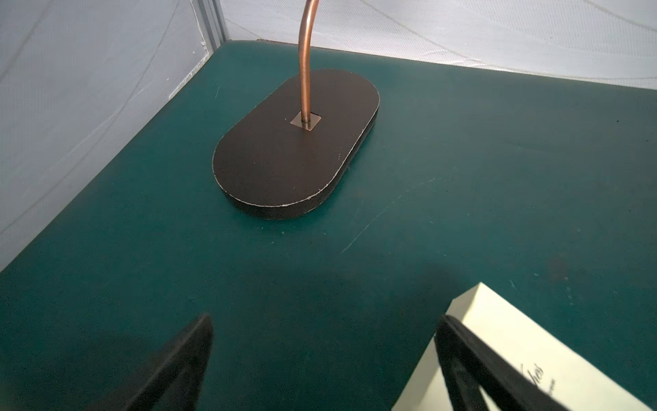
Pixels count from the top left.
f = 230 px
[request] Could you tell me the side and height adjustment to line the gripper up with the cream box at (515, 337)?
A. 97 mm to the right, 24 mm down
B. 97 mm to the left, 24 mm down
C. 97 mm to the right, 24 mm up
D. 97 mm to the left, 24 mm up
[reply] A
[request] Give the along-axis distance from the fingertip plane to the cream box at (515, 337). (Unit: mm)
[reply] 12 mm
